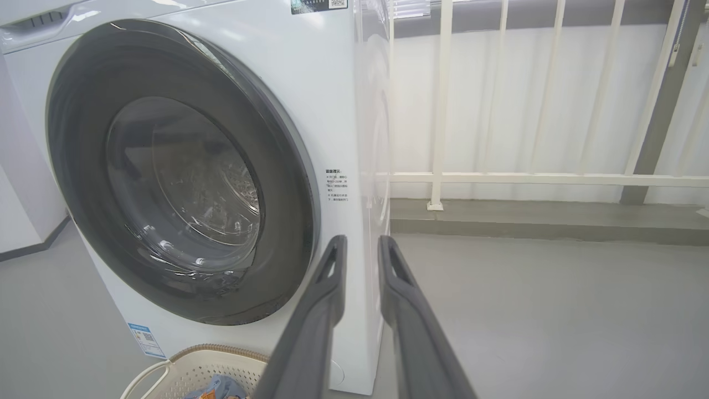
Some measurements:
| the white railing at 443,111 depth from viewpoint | 118.9 cm. |
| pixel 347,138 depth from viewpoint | 35.4 cm. |
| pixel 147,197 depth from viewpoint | 53.7 cm. |
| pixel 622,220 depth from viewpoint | 110.5 cm. |
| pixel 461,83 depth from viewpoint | 118.0 cm. |
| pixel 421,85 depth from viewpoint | 121.2 cm. |
